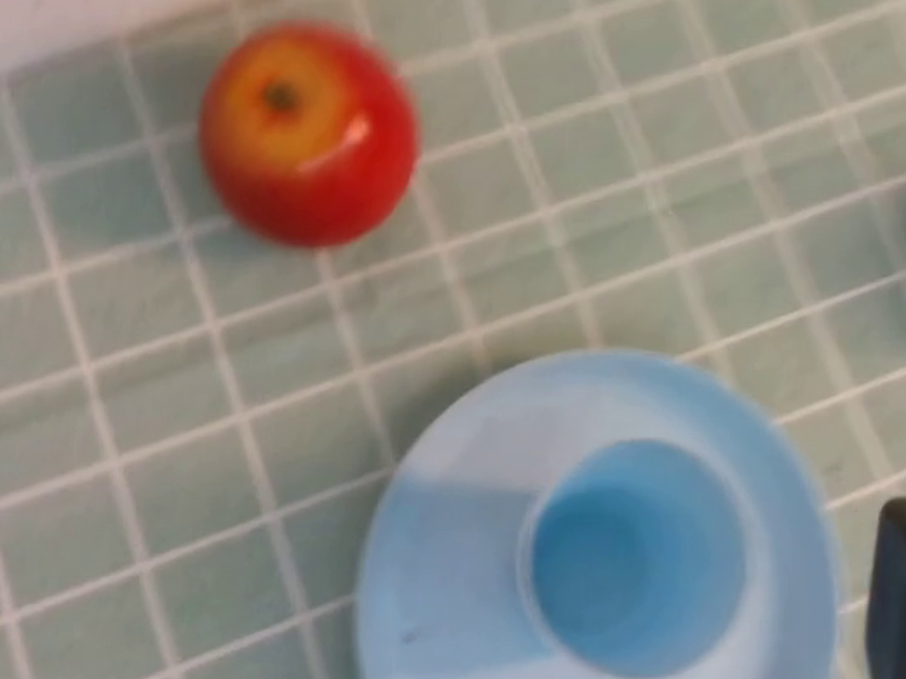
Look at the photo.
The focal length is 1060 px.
Quick one: depth of the plate @ <438, 578>? Answer in a sentence.
The distance from the camera to the plate @ <438, 578> is 43.3cm.
Quick one: depth of the cup @ <636, 561>? Answer in a sentence.
The distance from the camera to the cup @ <636, 561> is 43.5cm.
Test: the cup @ <636, 561> width greater than 20cm?
no
